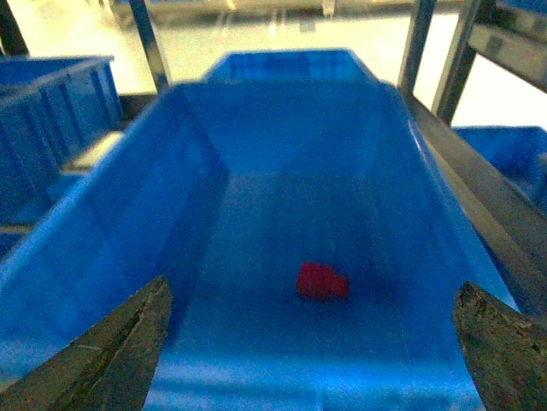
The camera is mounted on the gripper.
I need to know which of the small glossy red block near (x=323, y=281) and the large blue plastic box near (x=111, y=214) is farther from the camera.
I'd go with the small glossy red block.
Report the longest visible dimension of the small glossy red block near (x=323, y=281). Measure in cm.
Approximately 6.0 cm.
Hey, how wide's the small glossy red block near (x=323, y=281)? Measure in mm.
About 42 mm.
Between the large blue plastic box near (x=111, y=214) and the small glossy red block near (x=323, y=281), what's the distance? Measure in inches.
That's roughly 9.3 in.
